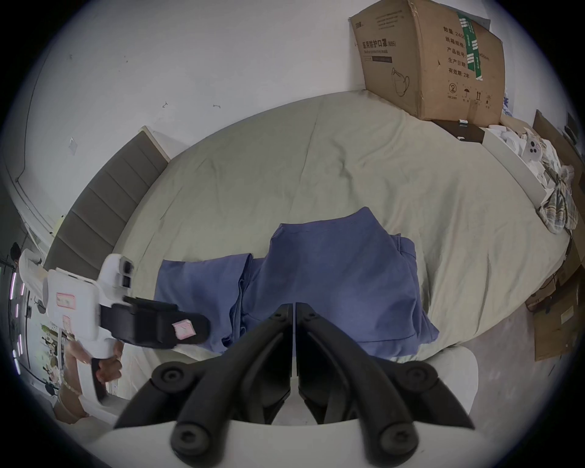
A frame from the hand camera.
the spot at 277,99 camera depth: 0.834 meters
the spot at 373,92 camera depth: 0.666 meters
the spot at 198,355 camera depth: 0.206 meters
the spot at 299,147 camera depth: 0.444 meters
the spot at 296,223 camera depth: 0.290 meters
